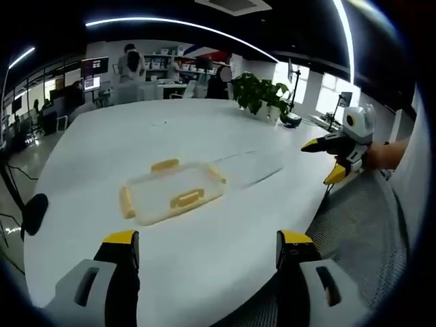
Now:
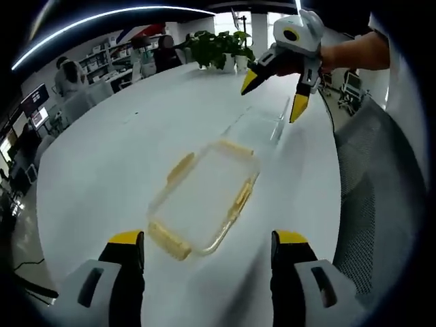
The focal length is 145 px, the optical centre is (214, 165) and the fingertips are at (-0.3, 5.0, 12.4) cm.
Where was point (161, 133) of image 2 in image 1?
[172, 143]
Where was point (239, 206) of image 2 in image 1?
[183, 205]
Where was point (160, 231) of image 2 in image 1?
[126, 195]
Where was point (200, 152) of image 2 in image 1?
[185, 164]
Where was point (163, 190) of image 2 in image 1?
[145, 175]
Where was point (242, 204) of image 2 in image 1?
[188, 206]
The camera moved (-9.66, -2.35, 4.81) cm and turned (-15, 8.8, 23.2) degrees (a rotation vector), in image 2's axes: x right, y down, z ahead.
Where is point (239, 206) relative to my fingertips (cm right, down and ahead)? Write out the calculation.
Same point in image 1: (183, 205)
Lens distortion: small
Without the rotation = (183, 205) rotated by (15, -8.8, -23.2) degrees = (172, 181)
Parallax in x = 172 - 239 = -67 px
Pixels from centre = 172 - 214 = -42 px
Depth = (focal length × move right - pixels from centre × move ahead) / parallax = (145 × (-9.66) - (-42) × 4.81) / (-67) = (-1400.7 - (-202.02)) / (-67) = -1198.68 / (-67) = 17.9 cm
Right of the camera ≈ 3.2 cm
Down from the camera ≈ 5.3 cm
Offset = (right, down, depth) - fingertips = (3.2, 5.3, 17.9) - (-0.3, 5.0, 12.4) = (3.5, 0.3, 5.5) cm
Would closing now pinch that exact spot? no
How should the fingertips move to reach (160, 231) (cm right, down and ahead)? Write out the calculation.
Same point in image 1: (126, 195)
Lens distortion: too large to triangulate
Depth by eye ≈ 17.0 cm
Right of the camera ≈ -7.3 cm
Down from the camera ≈ 8.8 cm
Offset = (right, down, depth) - fingertips = (-7.3, 8.8, 17.0) - (-0.3, 5.0, 12.4) = (-7.0, 3.8, 4.6) cm
Would closing now pinch that exact spot? no
